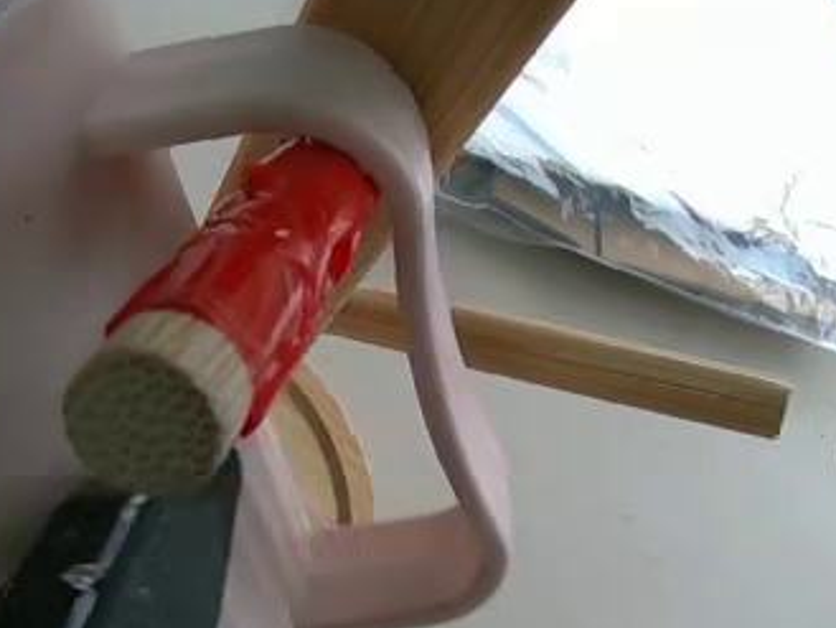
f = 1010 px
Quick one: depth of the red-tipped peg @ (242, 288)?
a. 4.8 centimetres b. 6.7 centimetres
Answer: b. 6.7 centimetres
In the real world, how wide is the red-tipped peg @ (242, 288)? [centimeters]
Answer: 1.2 centimetres
